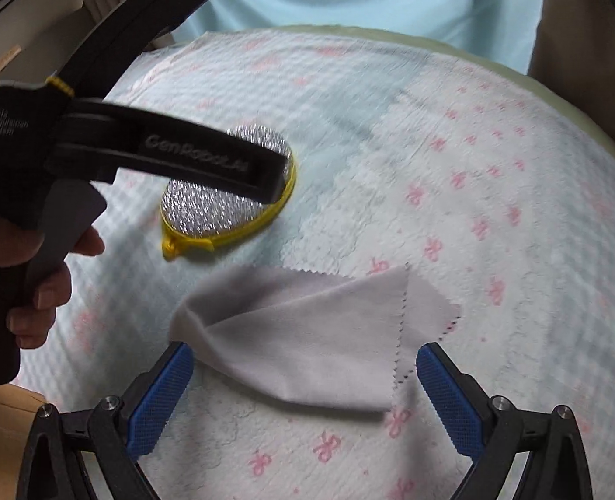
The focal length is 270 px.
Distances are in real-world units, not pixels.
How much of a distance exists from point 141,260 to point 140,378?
0.397 feet

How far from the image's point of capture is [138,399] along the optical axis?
0.214ft

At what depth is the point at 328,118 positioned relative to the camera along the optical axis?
0.211 metres

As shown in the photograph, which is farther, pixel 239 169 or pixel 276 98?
pixel 276 98

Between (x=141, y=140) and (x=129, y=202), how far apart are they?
7.17 inches

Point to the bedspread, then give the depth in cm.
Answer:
(498,189), 15.3 cm

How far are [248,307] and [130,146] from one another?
10.1cm

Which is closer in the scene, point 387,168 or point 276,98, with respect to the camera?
point 387,168

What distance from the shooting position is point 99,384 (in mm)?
130

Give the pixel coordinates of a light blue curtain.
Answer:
(371, 1)

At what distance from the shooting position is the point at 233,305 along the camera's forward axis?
138 mm

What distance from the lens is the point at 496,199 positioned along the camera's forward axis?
0.149 meters

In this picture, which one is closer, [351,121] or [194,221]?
[194,221]

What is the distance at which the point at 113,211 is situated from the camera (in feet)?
0.676

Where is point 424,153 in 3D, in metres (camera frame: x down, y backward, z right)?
(-0.072, -0.176, 0.085)

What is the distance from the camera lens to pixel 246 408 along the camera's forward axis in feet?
0.380

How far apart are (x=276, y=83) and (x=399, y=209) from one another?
0.210 meters

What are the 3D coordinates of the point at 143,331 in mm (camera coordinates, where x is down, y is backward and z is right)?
(51, -146, -106)

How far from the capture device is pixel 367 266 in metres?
0.143

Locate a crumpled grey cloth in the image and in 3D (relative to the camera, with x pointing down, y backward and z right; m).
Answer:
[314, 338], at (0.043, -0.127, 0.004)
